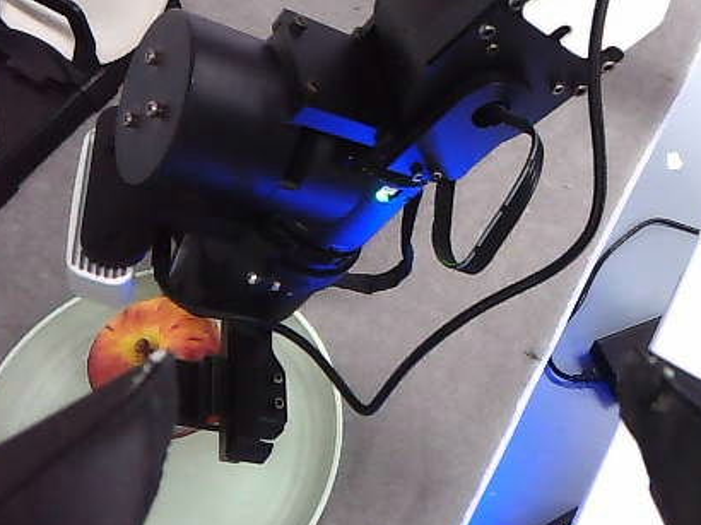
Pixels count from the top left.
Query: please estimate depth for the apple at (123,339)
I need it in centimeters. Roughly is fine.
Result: roughly 38 cm
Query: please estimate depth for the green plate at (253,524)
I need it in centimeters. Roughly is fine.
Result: roughly 41 cm
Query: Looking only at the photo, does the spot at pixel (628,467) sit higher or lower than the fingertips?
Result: lower
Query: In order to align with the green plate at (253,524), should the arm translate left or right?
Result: left
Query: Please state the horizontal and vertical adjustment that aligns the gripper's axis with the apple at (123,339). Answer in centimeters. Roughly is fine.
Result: left 14 cm, then down 12 cm
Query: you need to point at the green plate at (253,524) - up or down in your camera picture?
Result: down
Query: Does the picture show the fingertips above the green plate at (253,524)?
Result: yes
